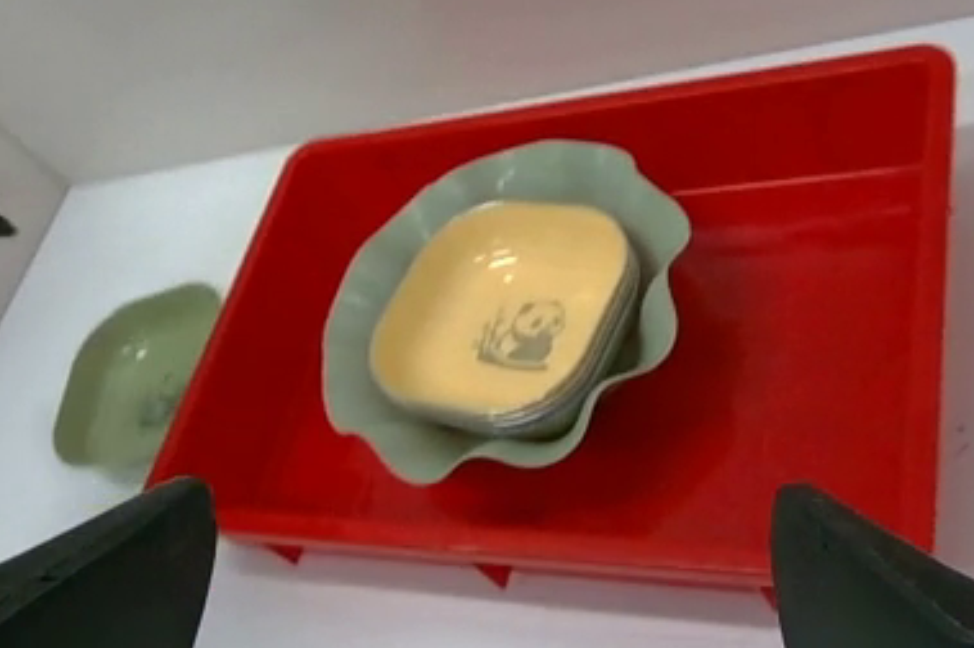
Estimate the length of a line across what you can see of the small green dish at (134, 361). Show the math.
Actual span ~ 13.9 cm
Opposite edges: (90, 463), (167, 291)
Span in the image = sqrt((167 - 90)**2 + (463 - 291)**2) = 188 px
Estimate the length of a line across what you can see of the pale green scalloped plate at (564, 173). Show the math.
Actual span ~ 21.3 cm
Opposite edges: (370, 445), (641, 174)
Span in the image = sqrt((641 - 370)**2 + (445 - 174)**2) = 383 px
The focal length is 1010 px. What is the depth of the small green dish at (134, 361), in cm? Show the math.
Depth = focal length * actual span / span in the image = 1010 * 13.9 / 188 = 74.7 cm
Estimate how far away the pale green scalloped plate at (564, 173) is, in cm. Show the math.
Depth = focal length * actual span / span in the image = 1010 * 21.3 / 383 = 56.2 cm
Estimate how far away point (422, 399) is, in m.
0.566
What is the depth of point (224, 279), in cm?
79.7
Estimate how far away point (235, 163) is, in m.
0.879
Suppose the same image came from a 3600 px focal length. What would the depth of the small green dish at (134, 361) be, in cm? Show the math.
Depth = focal length * actual span / span in the image = 3600 * 13.9 / 188 = 266.2 cm
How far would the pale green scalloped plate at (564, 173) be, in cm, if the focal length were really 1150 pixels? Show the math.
Depth = focal length * actual span / span in the image = 1150 * 21.3 / 383 = 64.0 cm
